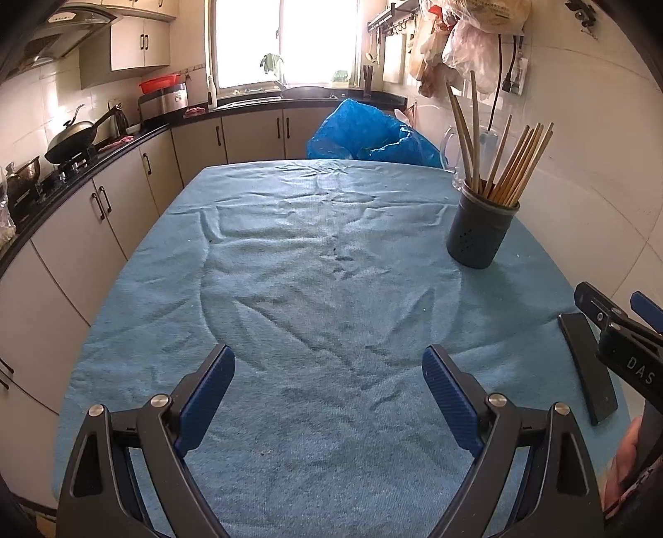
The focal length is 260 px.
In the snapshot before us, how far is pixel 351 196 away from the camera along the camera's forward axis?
424 millimetres

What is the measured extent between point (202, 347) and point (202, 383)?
0.482 feet

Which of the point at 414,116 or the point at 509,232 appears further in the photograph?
the point at 414,116

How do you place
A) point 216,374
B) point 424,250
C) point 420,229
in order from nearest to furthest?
point 216,374 < point 424,250 < point 420,229

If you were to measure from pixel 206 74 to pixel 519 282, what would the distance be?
2209 millimetres

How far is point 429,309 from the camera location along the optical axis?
251 mm

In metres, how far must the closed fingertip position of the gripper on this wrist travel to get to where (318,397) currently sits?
0.081

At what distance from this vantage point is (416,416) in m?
0.170

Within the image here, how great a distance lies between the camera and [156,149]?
41.71 inches

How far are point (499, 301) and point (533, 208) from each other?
16.62 inches

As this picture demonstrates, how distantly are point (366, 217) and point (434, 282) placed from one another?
15.0 cm

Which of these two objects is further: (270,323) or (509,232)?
(509,232)

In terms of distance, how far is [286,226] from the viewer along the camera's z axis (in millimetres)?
351

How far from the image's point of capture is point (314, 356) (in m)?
0.211

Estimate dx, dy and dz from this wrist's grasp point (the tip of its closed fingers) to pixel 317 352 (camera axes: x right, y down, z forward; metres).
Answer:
(-0.010, 0.032, 0.084)

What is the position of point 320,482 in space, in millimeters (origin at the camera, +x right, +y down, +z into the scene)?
(-6, 143, 133)

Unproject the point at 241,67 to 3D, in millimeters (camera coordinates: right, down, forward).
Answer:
(-692, -1654, 1409)

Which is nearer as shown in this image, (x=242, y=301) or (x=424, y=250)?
(x=242, y=301)

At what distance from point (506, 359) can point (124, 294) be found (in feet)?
1.463

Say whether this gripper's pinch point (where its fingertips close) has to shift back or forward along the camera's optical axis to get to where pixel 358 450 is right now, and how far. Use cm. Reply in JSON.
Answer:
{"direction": "forward", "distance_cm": 2.1}

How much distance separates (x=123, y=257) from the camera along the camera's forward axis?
0.894 m

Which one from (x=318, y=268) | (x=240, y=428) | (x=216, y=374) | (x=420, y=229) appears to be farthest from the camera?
(x=420, y=229)

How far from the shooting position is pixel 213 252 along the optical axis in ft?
1.005

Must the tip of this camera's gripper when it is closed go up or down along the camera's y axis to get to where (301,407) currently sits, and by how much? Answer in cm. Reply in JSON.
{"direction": "down", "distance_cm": 6.6}

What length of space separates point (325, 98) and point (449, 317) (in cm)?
146.7

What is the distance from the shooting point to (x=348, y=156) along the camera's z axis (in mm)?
778

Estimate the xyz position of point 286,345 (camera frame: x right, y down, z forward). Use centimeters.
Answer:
(-3.8, 6.1, 21.8)
